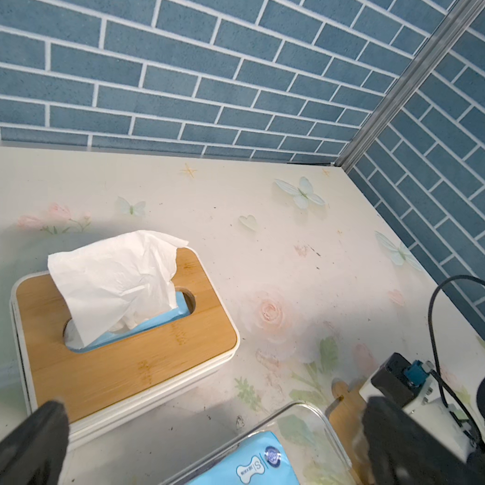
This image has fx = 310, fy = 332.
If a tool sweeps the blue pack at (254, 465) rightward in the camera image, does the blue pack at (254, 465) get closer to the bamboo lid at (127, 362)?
no
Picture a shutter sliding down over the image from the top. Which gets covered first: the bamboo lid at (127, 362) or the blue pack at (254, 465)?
the bamboo lid
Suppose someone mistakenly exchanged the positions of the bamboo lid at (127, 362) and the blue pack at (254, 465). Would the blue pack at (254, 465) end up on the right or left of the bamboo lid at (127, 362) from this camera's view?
left
